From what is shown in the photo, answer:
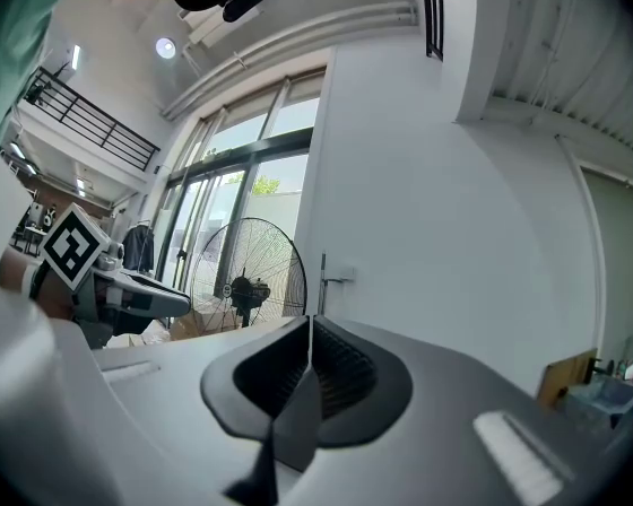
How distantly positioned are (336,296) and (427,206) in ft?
2.41

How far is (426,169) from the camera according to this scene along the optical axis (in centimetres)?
87.7

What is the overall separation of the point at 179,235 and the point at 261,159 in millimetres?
1698

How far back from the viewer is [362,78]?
3.820 feet

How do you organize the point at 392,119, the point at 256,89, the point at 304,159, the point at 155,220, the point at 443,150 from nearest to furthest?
the point at 443,150
the point at 392,119
the point at 304,159
the point at 256,89
the point at 155,220

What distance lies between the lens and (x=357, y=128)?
108.9 centimetres

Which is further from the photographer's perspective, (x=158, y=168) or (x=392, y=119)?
(x=158, y=168)

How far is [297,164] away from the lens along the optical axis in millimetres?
1631

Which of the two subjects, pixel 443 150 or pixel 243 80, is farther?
pixel 243 80

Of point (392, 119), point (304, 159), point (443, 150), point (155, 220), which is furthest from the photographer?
point (155, 220)

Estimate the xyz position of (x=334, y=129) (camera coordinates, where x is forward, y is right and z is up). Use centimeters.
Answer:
(116.3, 14.9, 99.0)

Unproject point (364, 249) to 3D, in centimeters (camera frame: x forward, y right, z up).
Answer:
(95.0, 27.1, 2.0)

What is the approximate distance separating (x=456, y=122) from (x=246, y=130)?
2.65 meters

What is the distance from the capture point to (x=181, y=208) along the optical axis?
2.30 m

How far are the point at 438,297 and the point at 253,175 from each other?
206.2 centimetres

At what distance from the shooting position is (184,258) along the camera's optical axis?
194.2 centimetres

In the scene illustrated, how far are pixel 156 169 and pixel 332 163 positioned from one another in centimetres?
382.7

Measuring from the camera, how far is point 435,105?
2.898 feet

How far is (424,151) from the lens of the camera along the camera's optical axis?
892 millimetres

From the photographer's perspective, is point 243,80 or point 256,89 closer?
point 243,80

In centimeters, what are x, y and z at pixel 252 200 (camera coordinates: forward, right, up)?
(175.2, -70.6, 57.1)

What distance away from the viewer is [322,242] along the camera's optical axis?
1045mm

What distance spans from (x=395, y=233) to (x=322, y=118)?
1.18 meters
